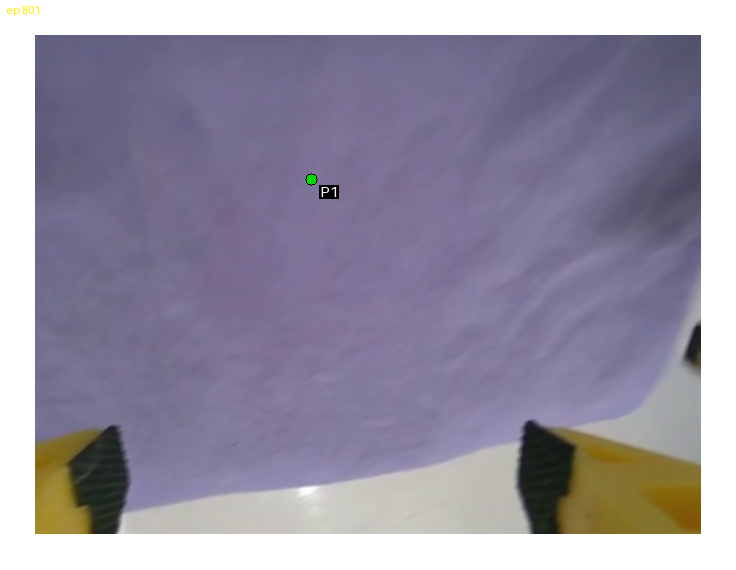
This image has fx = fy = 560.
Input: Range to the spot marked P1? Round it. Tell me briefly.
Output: 17 centimeters or so.
